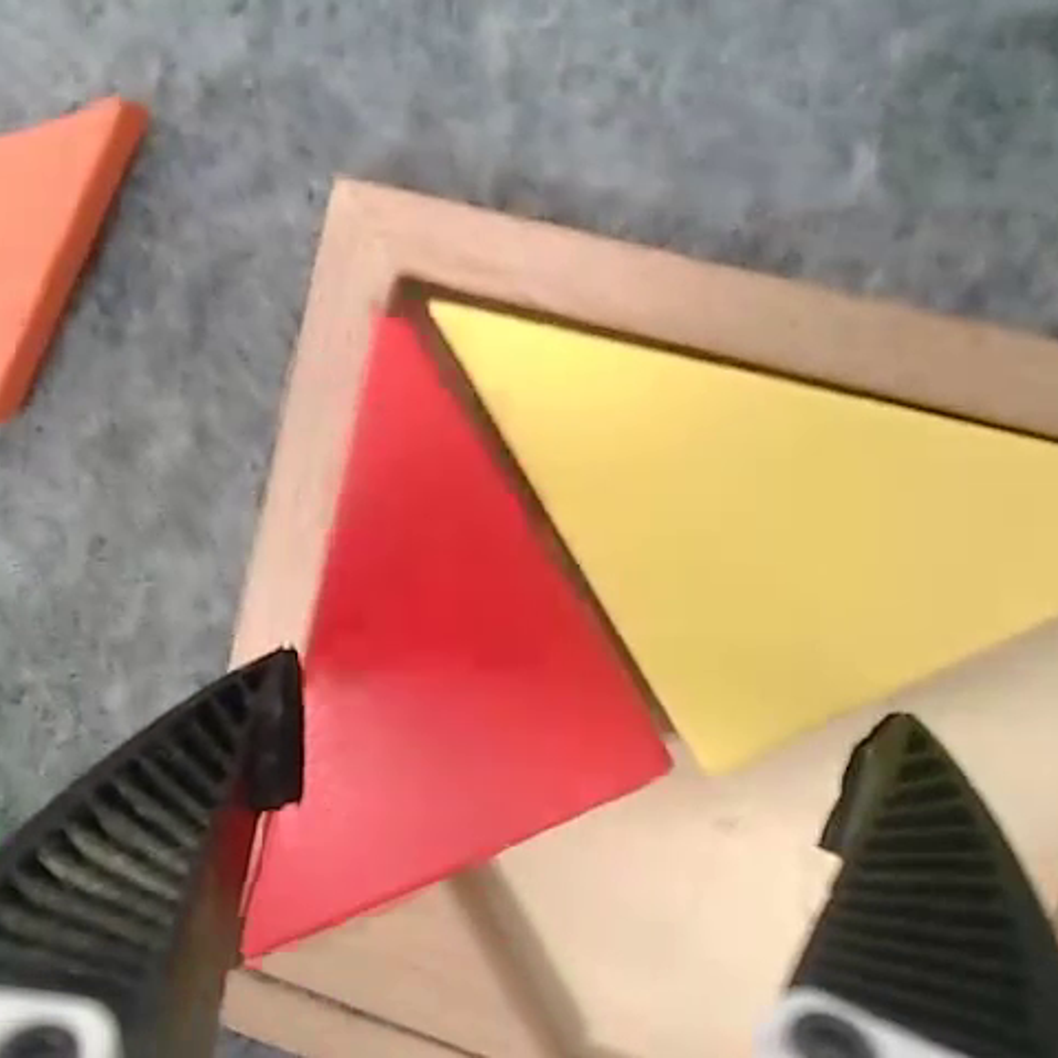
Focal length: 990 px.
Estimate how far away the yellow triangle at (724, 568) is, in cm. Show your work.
Actual size ≈ 4.7 cm
Edge pixels: (685, 737), (770, 378)
Size in pixels = sqrt((770 - 685)^2 + (737 - 378)^2) = 369 px
Depth = focal length * actual size / size in pixels = 990 * 4.7 / 369 = 12.6 cm
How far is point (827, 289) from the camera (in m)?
0.122
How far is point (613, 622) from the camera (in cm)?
13.0
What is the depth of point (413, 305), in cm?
13.3
